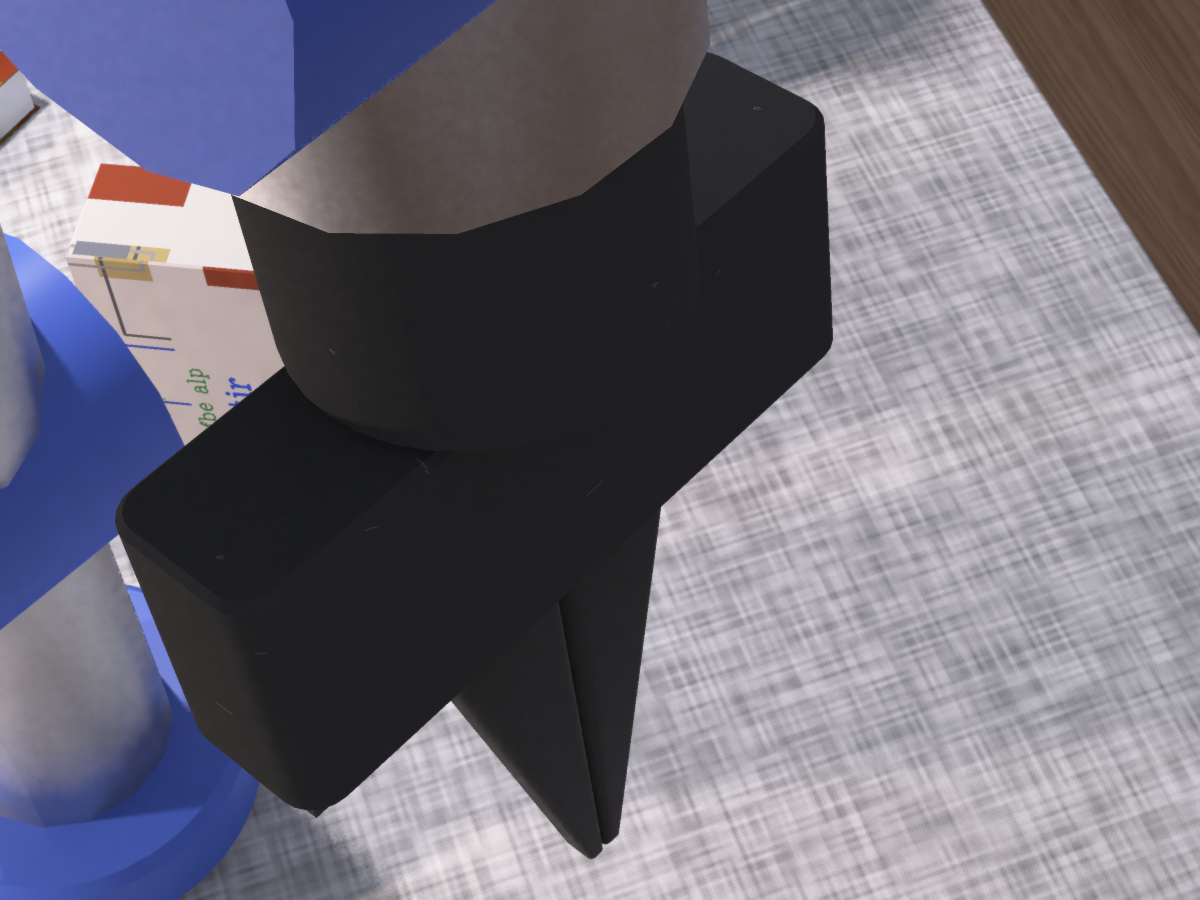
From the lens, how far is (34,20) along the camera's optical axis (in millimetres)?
291

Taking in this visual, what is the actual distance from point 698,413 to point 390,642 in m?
0.072

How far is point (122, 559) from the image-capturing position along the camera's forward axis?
938 mm

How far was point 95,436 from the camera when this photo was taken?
0.696m

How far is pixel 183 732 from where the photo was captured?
2.791 feet

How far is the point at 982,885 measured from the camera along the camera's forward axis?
83.9 cm

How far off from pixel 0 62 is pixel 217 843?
1.324 feet

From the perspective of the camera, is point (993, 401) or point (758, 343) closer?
point (758, 343)

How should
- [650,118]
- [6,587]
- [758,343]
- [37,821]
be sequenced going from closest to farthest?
[650,118], [758,343], [6,587], [37,821]

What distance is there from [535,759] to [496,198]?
0.547 ft

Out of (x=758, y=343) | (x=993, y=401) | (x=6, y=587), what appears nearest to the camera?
(x=758, y=343)

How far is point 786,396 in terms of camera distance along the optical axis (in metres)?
0.970

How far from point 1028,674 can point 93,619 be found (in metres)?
0.346

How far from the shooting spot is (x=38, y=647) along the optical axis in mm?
747

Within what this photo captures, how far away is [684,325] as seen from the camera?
1.183 feet

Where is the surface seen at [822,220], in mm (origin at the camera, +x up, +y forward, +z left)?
(39, 409, -38)

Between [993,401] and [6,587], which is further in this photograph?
[993,401]

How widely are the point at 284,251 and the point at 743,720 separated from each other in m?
0.573

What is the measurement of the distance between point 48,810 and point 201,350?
168 millimetres

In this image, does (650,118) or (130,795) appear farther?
(130,795)

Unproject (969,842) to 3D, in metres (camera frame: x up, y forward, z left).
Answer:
(-0.140, 0.849, -0.132)

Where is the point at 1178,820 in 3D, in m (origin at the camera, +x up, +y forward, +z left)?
(-0.132, 0.850, -0.206)

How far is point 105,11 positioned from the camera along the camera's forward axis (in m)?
0.273
